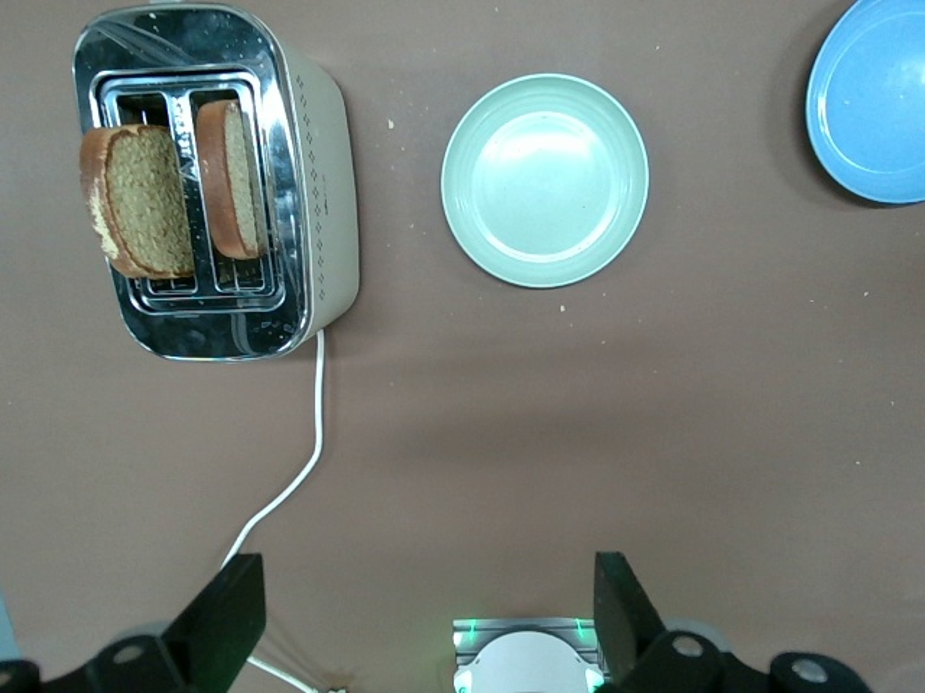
Aligning the claw with the toaster @ (152, 64) in the end effector's frame takes 20.3 centimeters to the left and 23.8 centimeters up.
The remaining forward travel before the fingers are even with the toaster @ (152, 64) is 23.2 centimeters.
The horizontal offset in the image from the tool tip to the bread slice @ (223, 145) is 14.2 centimeters to the left.
According to the wrist camera, the bread slice @ (223, 145) sits relative to the claw's center line at 17.5 centimeters up.
The bread slice @ (223, 145) is at a depth of 34.7 centimeters.
